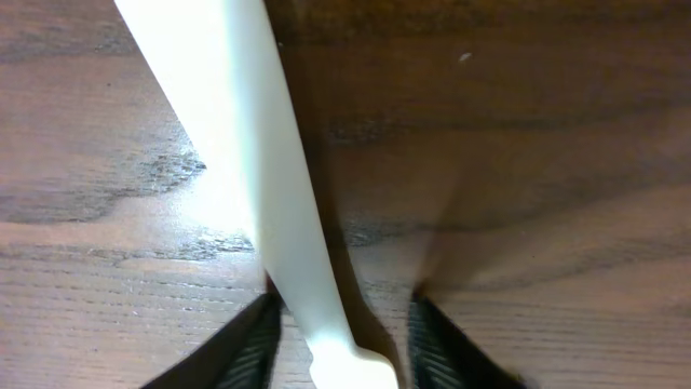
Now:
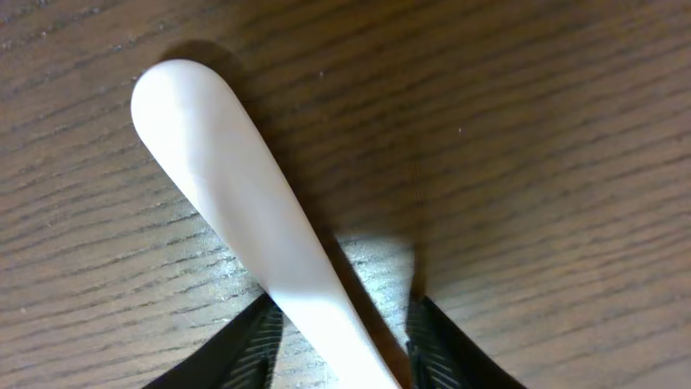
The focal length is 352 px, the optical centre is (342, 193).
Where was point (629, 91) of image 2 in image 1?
out of view
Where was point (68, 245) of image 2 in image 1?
out of view
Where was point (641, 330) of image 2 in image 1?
out of view
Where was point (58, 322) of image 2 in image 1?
out of view
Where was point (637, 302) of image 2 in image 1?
out of view
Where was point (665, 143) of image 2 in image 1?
out of view
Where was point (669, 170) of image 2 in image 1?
out of view
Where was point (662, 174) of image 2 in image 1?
out of view
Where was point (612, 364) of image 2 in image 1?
out of view
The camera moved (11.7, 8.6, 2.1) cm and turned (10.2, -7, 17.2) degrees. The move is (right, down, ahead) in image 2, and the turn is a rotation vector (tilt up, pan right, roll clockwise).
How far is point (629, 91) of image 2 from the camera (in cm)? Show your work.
In image 1: out of view, so can't triangulate
Estimated depth ≈ 7.1 cm
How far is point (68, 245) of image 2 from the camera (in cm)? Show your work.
In image 1: out of view, so can't triangulate
Estimated depth ≈ 8.9 cm
